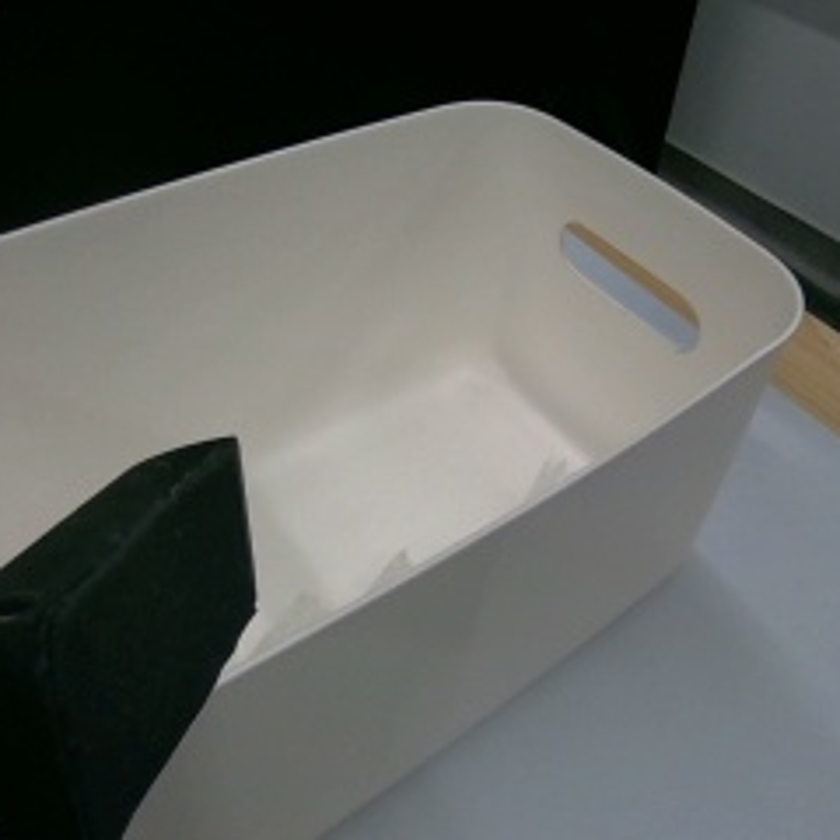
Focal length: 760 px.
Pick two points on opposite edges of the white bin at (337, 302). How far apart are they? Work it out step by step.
Real size ≈ 22.1 cm
Edges: (245, 162), (424, 758)
Apparent size = √((424 - 245)² + (758 - 162)²) = 622 px
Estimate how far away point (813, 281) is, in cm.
150.0
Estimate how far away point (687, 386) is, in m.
0.311
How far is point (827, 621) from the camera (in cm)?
32.7
